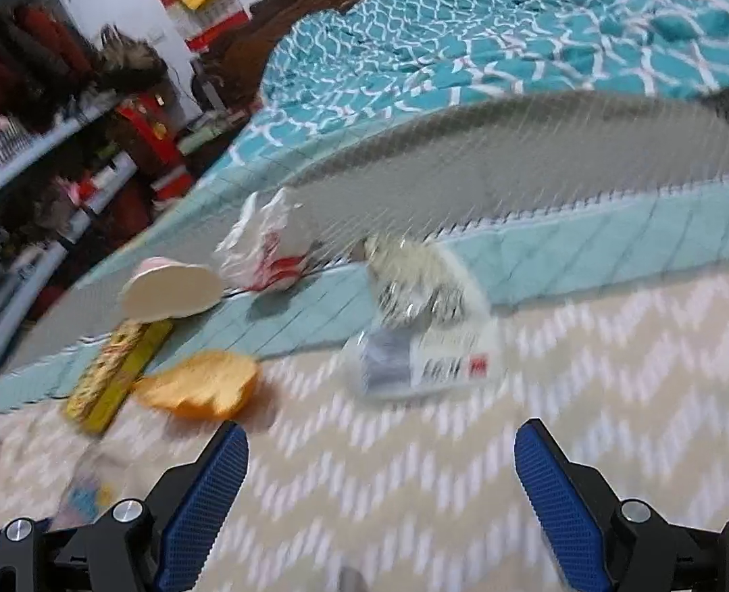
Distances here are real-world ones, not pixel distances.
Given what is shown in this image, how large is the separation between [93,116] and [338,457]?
2099mm

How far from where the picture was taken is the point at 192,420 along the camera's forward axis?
23.8 centimetres

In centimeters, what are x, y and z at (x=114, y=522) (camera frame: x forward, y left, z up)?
(6.3, 5.0, -4.4)

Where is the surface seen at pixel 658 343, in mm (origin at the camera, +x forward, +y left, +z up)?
(155, -134, -19)

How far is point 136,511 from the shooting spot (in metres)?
0.066

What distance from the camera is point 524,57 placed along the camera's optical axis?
1.899 feet

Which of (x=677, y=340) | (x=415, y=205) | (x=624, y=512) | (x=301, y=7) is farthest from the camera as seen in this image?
(x=301, y=7)

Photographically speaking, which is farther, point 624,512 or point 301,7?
point 301,7

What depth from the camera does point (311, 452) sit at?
0.617 ft

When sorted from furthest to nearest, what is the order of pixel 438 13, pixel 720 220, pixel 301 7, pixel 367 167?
pixel 301 7 → pixel 438 13 → pixel 367 167 → pixel 720 220

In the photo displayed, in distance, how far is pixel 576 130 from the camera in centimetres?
33.8

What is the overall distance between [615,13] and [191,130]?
6.324 ft

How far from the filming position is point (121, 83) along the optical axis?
1.660 m

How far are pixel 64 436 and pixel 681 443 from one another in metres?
0.430

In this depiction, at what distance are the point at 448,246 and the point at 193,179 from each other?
195.5 cm

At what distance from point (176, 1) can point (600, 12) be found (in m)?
2.082

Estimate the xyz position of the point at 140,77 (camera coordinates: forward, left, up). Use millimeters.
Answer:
(1719, 1160, 1150)

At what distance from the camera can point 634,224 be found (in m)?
0.218

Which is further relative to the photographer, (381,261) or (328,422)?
(381,261)

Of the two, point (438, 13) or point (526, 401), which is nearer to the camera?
point (526, 401)

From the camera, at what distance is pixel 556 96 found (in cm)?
37.1

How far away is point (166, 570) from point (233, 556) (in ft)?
0.408

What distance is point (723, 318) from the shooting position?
5.72 inches
